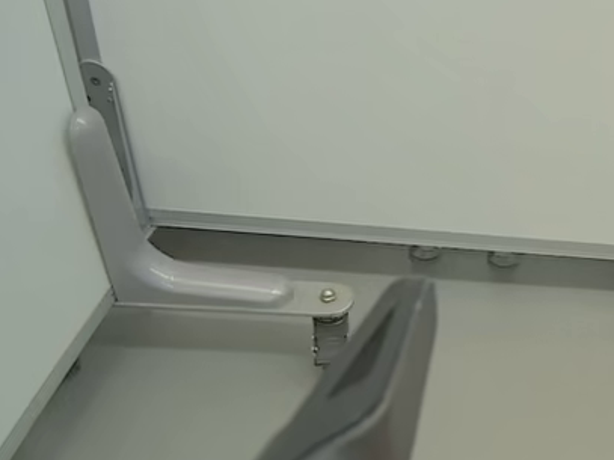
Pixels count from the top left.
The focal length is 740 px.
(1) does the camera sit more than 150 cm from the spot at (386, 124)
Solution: No
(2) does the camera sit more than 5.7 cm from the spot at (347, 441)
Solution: Yes
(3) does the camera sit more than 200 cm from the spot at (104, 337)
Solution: No
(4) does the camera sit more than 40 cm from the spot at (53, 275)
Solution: Yes
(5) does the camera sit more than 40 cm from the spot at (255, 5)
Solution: Yes
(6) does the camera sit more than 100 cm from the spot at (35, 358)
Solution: No
